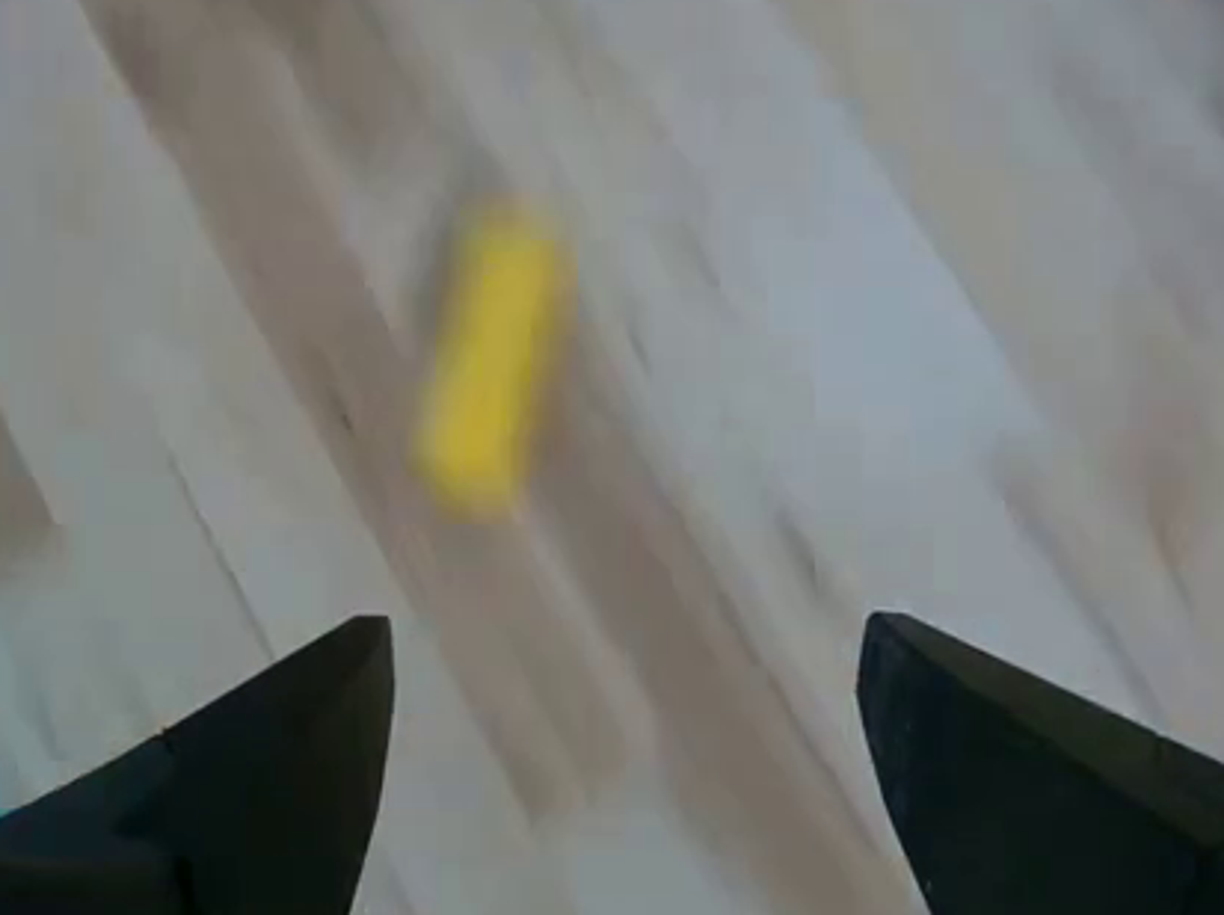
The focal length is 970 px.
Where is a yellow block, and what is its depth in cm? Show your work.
Pixel: (508, 315)
Opposite edges: (463, 510), (528, 212)
Size in pixels = √((528 - 463)² + (510 - 212)²) = 305 px
True size ≈ 8.6 cm
Depth = focal length · true size / size in pixels = 970 · 8.6 / 305 = 27.4 cm
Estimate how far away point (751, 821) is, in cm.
26.0
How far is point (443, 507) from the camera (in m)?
0.28
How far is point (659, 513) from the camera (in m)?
0.27
